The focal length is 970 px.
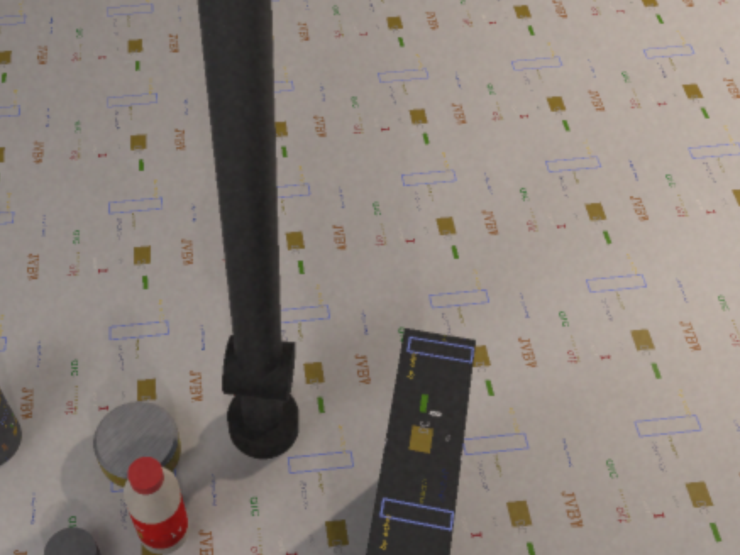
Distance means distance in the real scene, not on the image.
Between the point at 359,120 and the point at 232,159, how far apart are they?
63.2cm

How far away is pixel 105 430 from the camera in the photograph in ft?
3.078

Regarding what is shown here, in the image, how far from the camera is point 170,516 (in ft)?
2.770

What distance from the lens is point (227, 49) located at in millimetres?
558

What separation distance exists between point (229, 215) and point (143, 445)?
348 mm

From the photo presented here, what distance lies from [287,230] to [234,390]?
31.4 cm

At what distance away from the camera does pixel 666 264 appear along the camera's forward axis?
114.1 cm

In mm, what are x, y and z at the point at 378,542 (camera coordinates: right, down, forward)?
(5, 175, 635)

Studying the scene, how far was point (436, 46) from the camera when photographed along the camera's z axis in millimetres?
1334

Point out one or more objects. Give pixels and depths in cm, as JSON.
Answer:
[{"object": "can", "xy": [136, 439], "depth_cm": 93.5}, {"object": "box", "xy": [414, 503], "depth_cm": 65.2}]

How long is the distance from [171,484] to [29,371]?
0.272 meters

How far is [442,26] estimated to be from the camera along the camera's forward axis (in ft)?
4.457

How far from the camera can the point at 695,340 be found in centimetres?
108.3

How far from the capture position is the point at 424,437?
0.681m

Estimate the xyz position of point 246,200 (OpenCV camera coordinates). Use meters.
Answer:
(-0.085, -0.053, 0.664)
